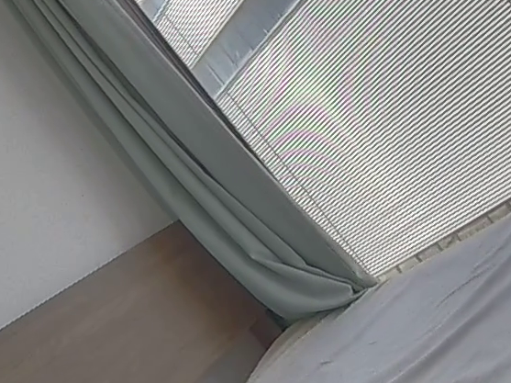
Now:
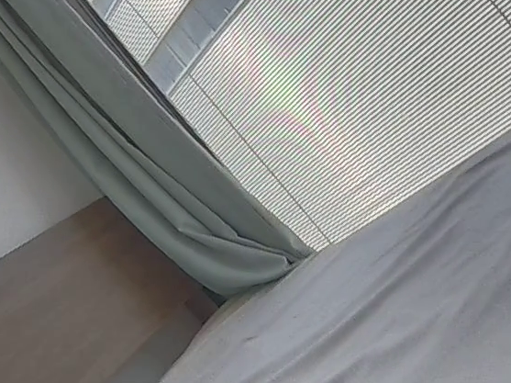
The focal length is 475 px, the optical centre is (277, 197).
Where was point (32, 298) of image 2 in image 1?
[111, 316]
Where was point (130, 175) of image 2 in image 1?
[205, 203]
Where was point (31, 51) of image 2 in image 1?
[110, 81]
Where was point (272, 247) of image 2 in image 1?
[336, 275]
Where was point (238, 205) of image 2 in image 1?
[307, 234]
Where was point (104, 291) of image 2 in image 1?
[176, 312]
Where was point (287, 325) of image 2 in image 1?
[367, 351]
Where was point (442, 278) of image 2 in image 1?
out of view
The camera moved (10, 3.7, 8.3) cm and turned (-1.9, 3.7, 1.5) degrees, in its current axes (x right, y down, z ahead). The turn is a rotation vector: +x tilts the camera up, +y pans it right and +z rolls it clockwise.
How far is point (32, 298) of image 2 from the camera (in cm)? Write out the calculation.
Match in image 1: (111, 316)
Lens distortion: too large to triangulate
Estimated depth ≈ 105.4 cm
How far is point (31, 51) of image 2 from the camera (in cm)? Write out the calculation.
Match in image 1: (110, 81)
Lens distortion: too large to triangulate
Estimated depth ≈ 120.6 cm
